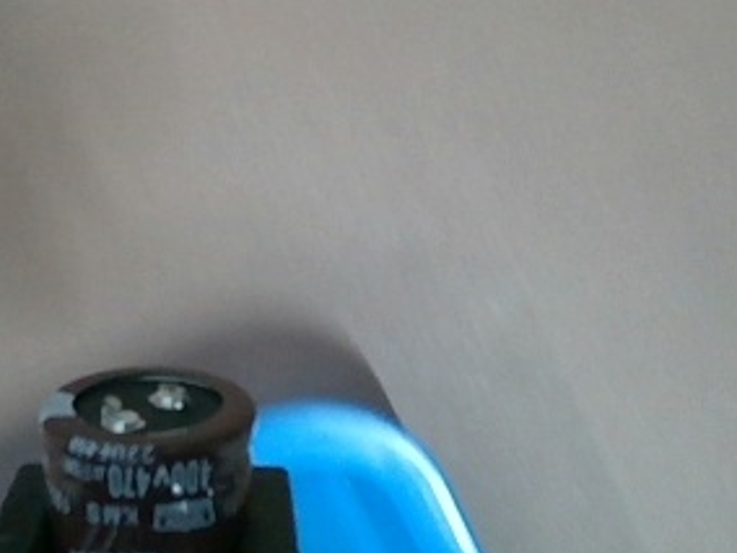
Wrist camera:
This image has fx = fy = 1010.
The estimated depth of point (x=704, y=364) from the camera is 29.3 cm.
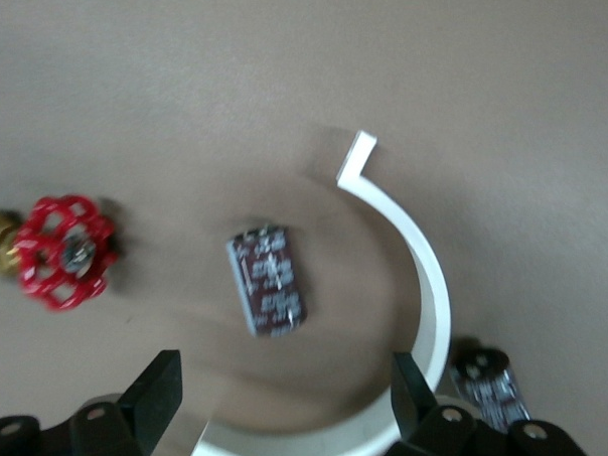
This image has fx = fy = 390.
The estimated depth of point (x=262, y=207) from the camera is 19.7 cm.
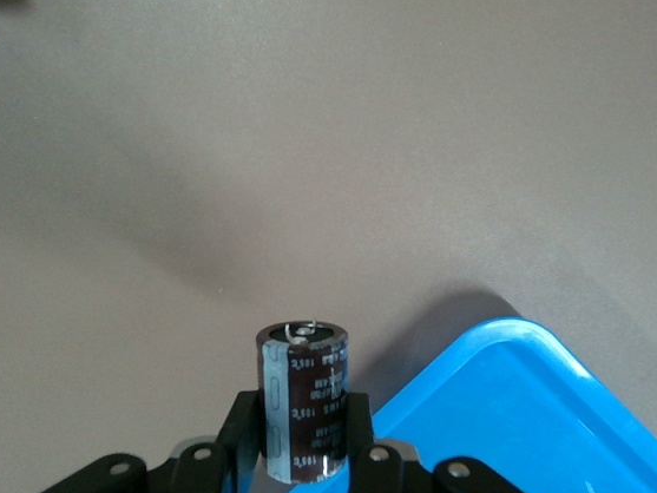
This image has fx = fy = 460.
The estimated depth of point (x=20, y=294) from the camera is 26.5 cm.
